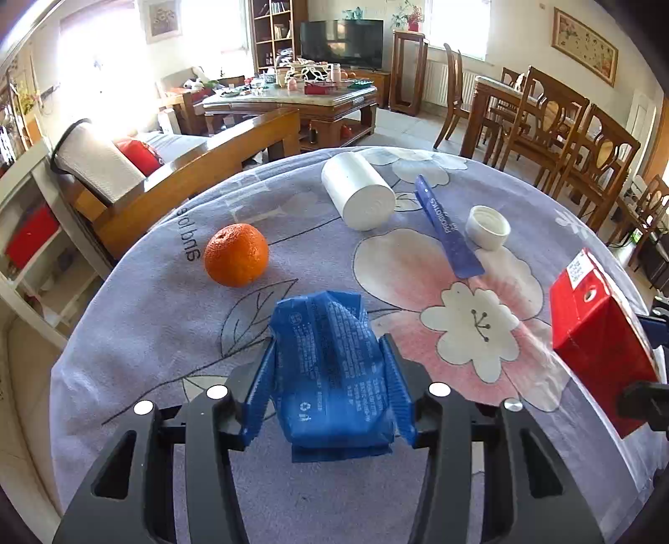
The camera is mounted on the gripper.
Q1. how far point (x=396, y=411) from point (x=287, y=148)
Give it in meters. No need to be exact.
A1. 1.04

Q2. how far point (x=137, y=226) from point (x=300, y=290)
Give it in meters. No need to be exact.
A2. 0.66

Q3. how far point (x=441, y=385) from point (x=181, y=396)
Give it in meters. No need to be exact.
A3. 0.12

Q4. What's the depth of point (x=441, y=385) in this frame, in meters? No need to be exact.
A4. 0.07

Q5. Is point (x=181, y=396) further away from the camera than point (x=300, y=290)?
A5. No

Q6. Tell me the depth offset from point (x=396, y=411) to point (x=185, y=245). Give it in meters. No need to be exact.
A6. 0.09

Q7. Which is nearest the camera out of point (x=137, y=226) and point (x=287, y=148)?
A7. point (x=137, y=226)

